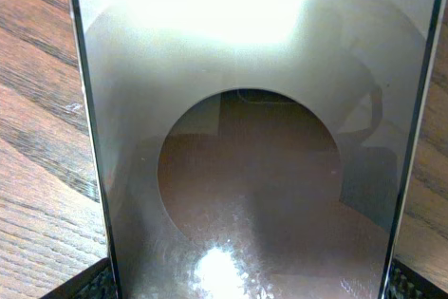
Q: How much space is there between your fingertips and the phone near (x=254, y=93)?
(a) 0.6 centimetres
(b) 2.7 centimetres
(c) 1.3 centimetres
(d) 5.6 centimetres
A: d
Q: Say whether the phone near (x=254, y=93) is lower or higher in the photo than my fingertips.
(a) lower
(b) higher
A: b
